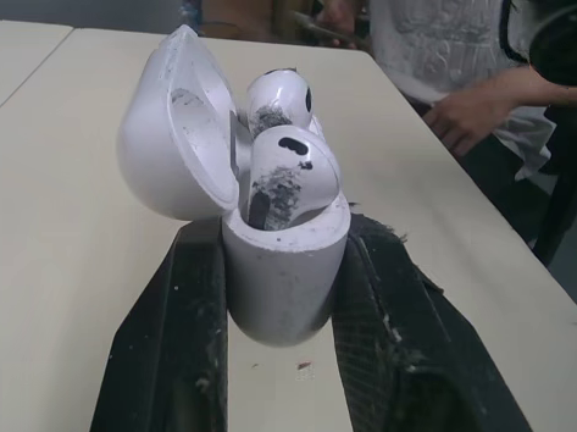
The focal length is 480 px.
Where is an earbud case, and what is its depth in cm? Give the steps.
Location: (189, 129)
Edge pixels: (136, 91), (330, 302)
Span in the image = sqrt((330 - 136)^2 + (302 - 91)^2) = 287 px
True span: about 4.6 cm
Depth = focal length * true span / span in the image = 480 * 4.6 / 287 = 7.7 cm
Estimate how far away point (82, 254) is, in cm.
26.4
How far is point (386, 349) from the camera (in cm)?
6.2
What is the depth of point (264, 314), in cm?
7.8
